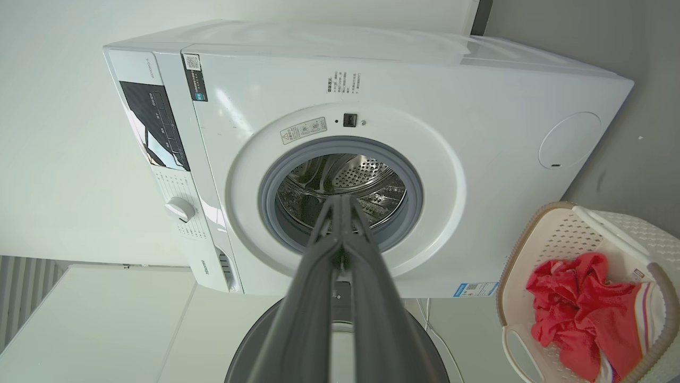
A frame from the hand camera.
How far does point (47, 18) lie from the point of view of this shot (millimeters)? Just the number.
778

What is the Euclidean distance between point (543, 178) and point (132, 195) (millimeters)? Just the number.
1495

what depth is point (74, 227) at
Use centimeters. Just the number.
125.4

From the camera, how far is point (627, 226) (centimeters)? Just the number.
32.4

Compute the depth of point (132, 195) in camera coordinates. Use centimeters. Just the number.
118.6

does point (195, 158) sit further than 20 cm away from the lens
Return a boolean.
true

